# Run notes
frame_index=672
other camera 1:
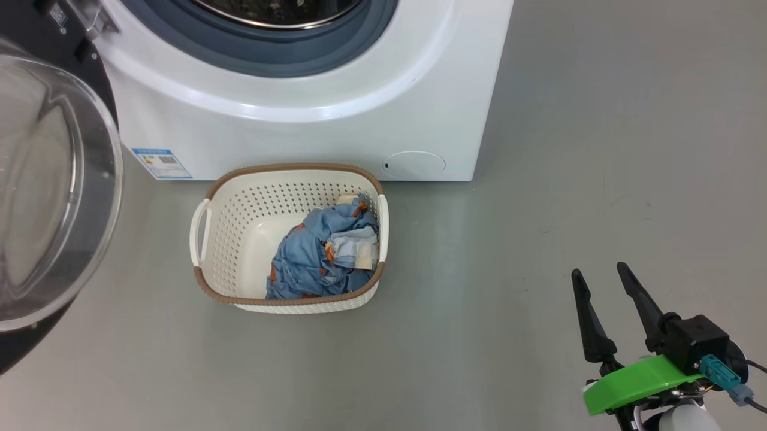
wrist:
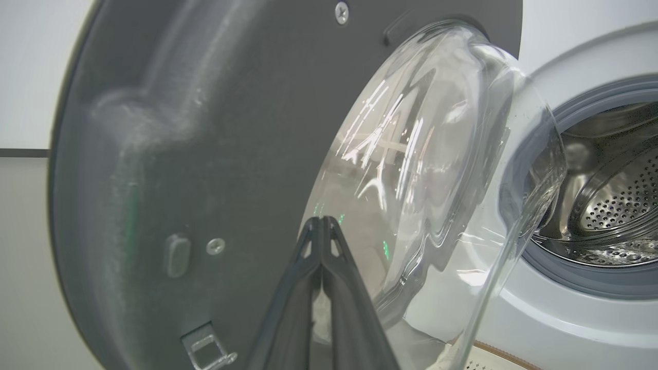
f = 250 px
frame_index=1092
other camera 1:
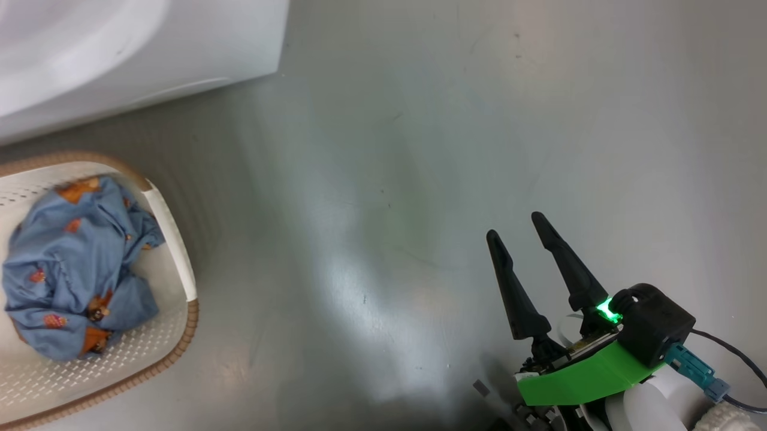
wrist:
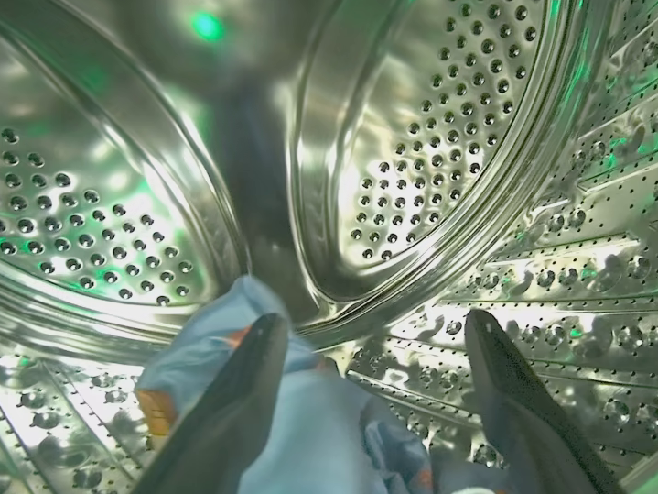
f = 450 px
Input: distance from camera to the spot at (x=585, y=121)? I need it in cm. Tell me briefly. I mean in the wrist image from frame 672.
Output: It's roughly 34.1 cm from the lens.
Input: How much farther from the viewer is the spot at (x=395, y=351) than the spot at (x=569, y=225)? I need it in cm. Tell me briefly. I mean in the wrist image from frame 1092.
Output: 6.1 cm farther.
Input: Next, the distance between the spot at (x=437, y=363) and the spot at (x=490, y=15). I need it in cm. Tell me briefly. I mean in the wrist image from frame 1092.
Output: About 25.7 cm.
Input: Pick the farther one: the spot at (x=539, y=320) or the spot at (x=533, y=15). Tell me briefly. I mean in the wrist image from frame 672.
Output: The spot at (x=539, y=320) is further away.
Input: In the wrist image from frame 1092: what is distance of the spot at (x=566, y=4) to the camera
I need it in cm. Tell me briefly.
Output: 30.7 cm, roughly.
